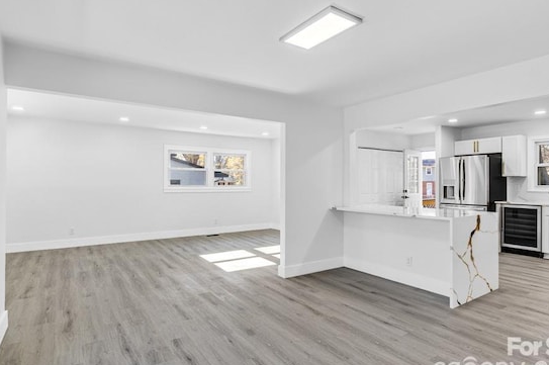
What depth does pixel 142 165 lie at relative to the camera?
299 inches

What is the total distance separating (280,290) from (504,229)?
15.0 feet

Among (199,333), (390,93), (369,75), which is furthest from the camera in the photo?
(390,93)

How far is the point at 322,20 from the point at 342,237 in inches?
136

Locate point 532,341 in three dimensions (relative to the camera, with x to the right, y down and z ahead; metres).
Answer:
(2.09, 1.28, 2.67)

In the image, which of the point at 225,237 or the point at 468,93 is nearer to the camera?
the point at 468,93

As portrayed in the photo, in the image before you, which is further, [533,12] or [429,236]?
[429,236]

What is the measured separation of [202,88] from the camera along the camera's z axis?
12.8 feet

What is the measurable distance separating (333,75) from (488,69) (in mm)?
1526

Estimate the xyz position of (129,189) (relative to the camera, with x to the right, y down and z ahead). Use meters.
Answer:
(-3.10, 0.15, 7.45)

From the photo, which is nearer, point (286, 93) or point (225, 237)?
point (286, 93)

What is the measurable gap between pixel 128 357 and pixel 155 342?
258 mm

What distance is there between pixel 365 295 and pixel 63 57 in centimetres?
387

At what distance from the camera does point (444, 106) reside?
12.2ft

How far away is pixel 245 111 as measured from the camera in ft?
14.0

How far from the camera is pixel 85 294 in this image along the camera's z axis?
4035mm

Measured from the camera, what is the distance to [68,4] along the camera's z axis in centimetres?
228

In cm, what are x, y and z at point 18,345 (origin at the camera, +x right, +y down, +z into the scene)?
(-204, 130, 281)

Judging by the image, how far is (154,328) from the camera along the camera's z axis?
310 centimetres

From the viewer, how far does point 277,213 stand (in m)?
9.37

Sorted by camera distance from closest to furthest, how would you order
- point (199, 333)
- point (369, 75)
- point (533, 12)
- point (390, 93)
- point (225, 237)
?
point (533, 12) < point (199, 333) < point (369, 75) < point (390, 93) < point (225, 237)

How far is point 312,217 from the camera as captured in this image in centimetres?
485

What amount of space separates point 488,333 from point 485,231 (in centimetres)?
138
